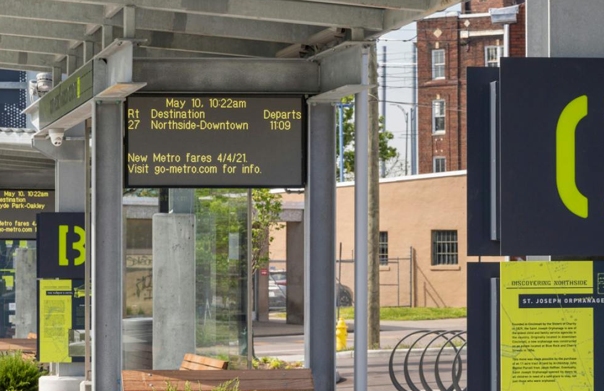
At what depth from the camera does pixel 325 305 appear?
11.5m

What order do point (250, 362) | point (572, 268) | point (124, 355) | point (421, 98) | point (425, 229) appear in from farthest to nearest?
point (421, 98)
point (425, 229)
point (124, 355)
point (250, 362)
point (572, 268)

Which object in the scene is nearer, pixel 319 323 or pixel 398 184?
pixel 319 323

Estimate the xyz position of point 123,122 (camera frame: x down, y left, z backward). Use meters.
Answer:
(-0.60, 1.48, -10.97)

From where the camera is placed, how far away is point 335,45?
36.7 feet

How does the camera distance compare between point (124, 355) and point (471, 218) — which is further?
point (124, 355)

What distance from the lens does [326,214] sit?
11515 millimetres

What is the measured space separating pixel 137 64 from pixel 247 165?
1250mm

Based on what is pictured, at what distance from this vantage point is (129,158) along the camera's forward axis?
1096 centimetres

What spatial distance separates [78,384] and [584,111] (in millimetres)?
10019

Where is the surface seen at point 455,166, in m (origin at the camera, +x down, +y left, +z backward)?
(-1.55, -8.26, -70.63)

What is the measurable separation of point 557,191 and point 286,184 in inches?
217

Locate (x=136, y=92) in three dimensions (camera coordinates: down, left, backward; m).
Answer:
(-0.85, 1.37, -10.96)

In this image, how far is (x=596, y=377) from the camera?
5561 mm

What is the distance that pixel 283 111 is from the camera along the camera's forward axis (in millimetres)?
11143

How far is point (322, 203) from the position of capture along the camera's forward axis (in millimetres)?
11489

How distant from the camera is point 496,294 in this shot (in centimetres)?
575

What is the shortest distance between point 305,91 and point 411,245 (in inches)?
1703

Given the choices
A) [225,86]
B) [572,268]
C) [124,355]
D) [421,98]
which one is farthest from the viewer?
[421,98]

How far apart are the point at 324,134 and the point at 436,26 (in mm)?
61918

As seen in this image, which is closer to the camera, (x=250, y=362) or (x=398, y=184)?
(x=250, y=362)

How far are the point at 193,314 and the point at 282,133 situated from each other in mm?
4100

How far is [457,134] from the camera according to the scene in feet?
230
